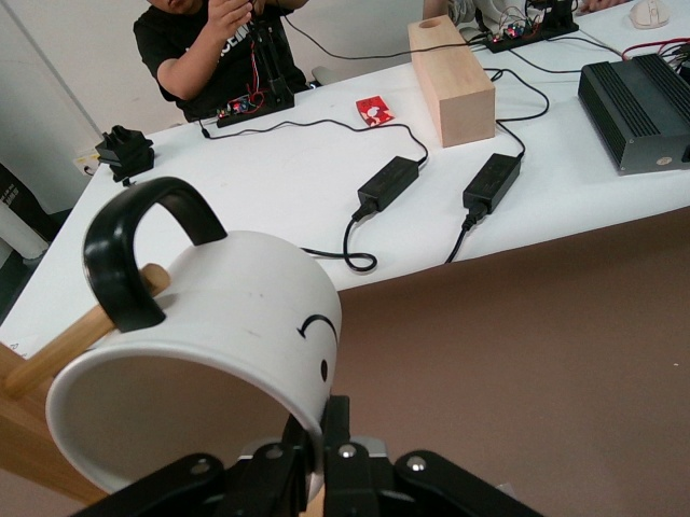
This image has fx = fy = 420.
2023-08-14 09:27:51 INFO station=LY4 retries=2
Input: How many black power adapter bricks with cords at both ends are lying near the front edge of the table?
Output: There are two.
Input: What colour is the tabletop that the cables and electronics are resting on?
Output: White
Input: Find the depth of the cup near (217, 323). Answer in inches.
Output: 4.9 inches.
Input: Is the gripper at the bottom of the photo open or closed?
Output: Closed on the mug's rim
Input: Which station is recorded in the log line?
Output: LY4
Input: Tell me how far into the scene the wooden peg near (74, 339) sits, measured from the camera. Answer in inches.
Output: 5.1 inches.
